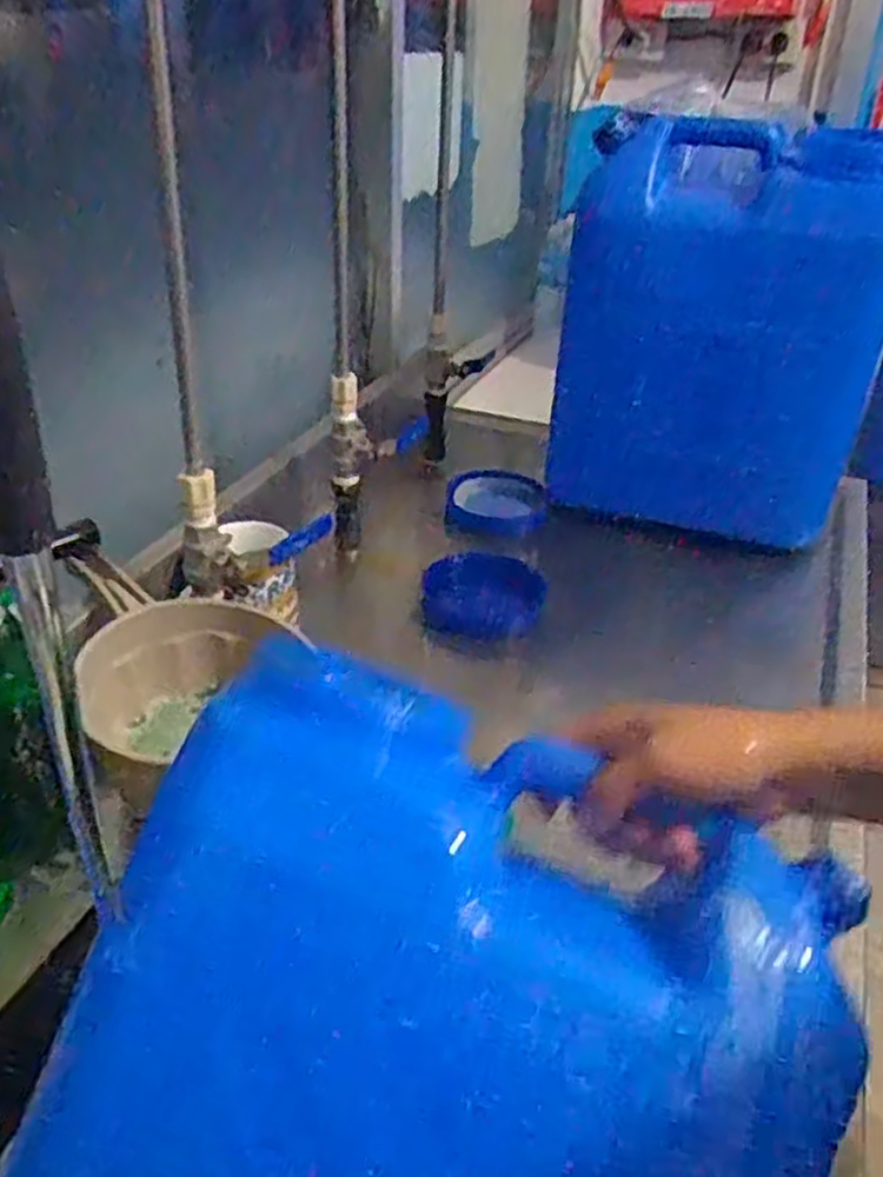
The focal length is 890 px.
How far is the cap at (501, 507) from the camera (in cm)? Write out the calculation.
Edge pixels: (444, 501), (546, 505)
Real size ≈ 12.1 cm
Size in pixels = √((546 − 444)² + (505 − 501)²) = 102 px
Depth = focal length × real size ÷ size in pixels = 890 × 12.1 ÷ 102 = 105.6 cm
